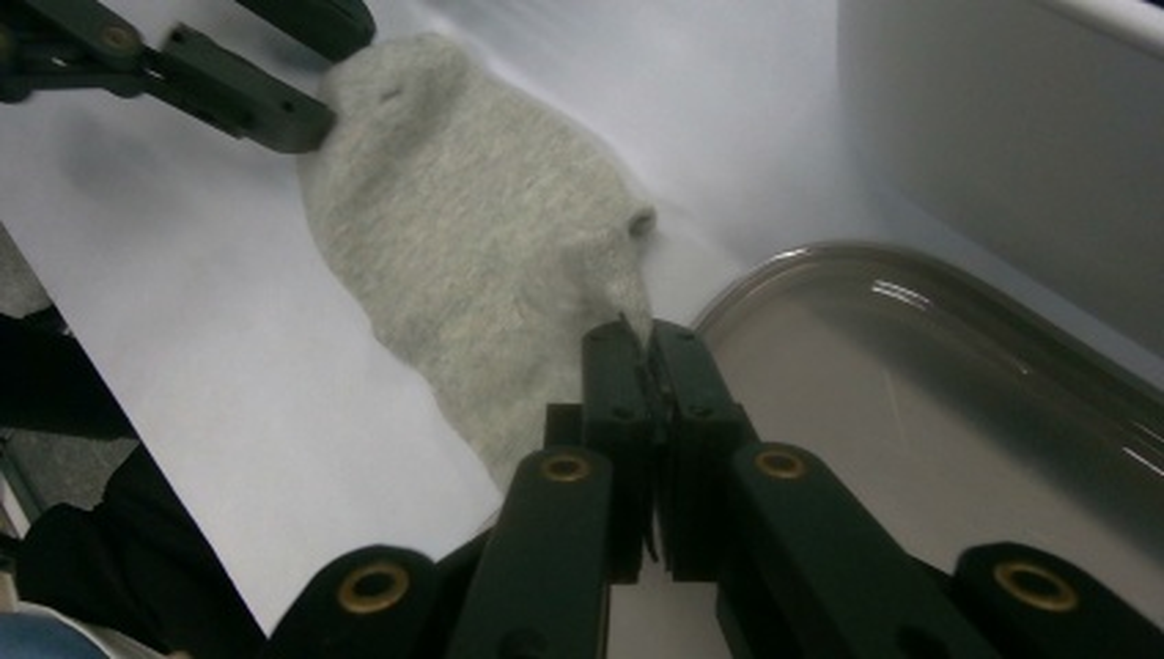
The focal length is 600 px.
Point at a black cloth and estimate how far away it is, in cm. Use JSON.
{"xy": [119, 564], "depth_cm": 27.3}
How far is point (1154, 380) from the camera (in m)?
0.105
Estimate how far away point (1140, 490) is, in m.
0.106
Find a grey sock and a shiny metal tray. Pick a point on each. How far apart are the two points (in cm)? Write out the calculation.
Grey sock: at (479, 218), depth ≈ 15.4 cm
Shiny metal tray: at (986, 432), depth ≈ 11.5 cm
Difference across the image ≈ 11.5 cm
Depth difference = 15.4 − 11.5 = 3.9 cm
Distance = √(difference across the image² + depth difference²) = √(11.5² + 3.9²) = 12.1 cm
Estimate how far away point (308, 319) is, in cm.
17.4
